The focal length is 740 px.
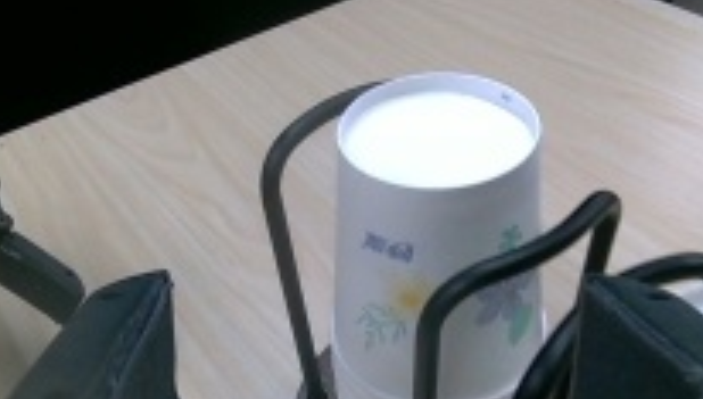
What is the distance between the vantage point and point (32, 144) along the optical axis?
47.5cm

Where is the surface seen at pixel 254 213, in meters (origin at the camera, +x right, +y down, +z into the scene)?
(-0.053, 0.008, 0.403)

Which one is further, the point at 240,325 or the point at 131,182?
the point at 131,182

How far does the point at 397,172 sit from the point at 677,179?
0.844 ft

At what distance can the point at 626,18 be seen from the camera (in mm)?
531

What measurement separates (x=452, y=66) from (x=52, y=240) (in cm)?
27.4

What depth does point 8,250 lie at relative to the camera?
0.29 meters

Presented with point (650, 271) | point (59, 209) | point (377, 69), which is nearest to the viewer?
point (650, 271)

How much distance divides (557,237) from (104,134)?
0.36 meters

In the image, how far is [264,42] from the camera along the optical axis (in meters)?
0.55

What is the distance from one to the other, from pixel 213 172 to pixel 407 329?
248mm

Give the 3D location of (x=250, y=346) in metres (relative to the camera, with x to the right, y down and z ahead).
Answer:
(-0.046, 0.066, 0.329)

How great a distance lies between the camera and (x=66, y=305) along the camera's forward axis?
29.1cm

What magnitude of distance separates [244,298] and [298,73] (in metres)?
0.21

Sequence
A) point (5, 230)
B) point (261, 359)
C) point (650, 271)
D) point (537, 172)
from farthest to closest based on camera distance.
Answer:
point (261, 359)
point (5, 230)
point (537, 172)
point (650, 271)

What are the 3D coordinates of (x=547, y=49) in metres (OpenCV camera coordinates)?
(0.128, -0.097, 0.509)

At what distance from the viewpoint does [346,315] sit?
229 millimetres

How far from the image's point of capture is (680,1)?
1823mm

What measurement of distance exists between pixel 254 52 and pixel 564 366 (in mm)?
429

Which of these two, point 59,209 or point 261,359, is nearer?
point 261,359

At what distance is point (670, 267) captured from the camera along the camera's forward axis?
168mm

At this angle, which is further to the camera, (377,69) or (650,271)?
(377,69)

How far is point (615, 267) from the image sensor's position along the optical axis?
0.35m
